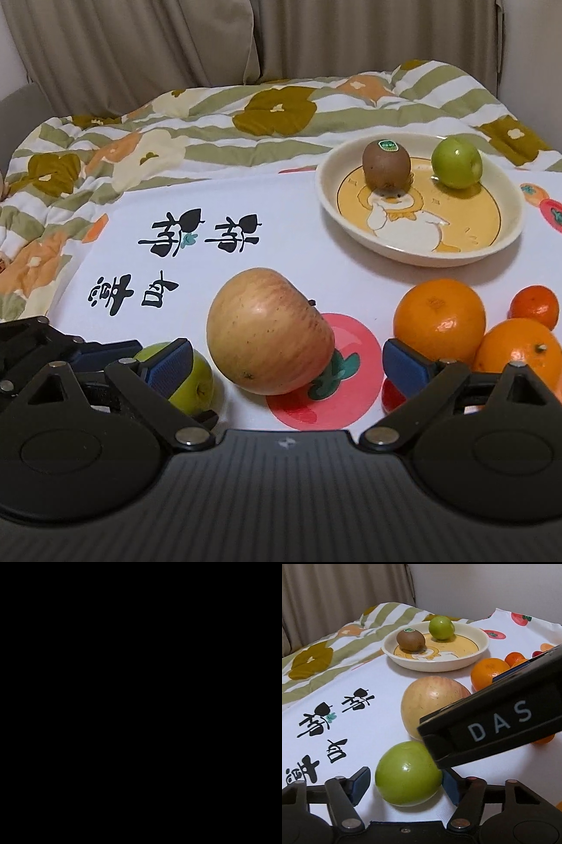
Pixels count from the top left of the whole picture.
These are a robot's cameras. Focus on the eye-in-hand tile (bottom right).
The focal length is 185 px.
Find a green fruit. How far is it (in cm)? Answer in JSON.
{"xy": [409, 774], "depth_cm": 12.2}
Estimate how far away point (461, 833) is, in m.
0.057
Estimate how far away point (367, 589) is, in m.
1.059
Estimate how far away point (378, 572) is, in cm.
99.6
